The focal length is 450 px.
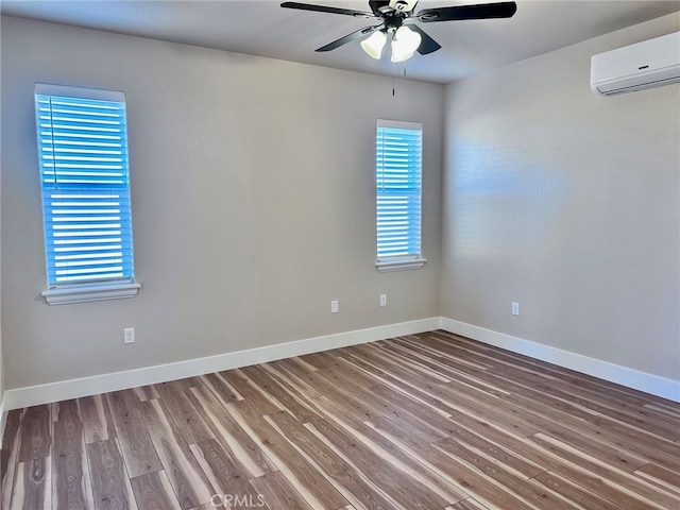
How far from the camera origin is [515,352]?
421cm

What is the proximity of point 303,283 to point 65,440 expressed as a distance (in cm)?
216

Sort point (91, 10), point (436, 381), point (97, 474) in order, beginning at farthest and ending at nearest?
point (436, 381) → point (91, 10) → point (97, 474)

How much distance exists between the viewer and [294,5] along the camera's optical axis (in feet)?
7.30

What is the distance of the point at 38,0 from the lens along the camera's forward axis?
2691 mm

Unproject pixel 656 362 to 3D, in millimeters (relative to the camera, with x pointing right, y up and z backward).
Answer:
(2282, -778, -3225)

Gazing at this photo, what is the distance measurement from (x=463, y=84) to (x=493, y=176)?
1.05m

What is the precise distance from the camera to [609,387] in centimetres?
339

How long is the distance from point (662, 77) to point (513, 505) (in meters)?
2.73

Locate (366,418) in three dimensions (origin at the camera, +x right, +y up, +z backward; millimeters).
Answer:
(173, -1082, -2965)

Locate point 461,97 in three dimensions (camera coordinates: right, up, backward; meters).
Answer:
(1.27, 1.64, -4.65)

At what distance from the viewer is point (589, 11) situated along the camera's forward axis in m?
2.93

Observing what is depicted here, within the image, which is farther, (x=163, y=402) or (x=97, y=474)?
(x=163, y=402)

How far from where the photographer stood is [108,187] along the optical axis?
3.29m

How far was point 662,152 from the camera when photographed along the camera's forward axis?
3121 millimetres

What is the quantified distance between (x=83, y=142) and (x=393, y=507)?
10.0 ft

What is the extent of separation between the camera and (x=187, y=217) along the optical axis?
142 inches

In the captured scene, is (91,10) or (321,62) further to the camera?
(321,62)

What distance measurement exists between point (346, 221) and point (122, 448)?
8.70 feet

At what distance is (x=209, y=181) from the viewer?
367cm

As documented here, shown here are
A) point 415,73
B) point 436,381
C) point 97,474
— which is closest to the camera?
point 97,474

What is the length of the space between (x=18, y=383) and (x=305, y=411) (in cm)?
201

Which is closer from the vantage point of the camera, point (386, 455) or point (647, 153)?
point (386, 455)
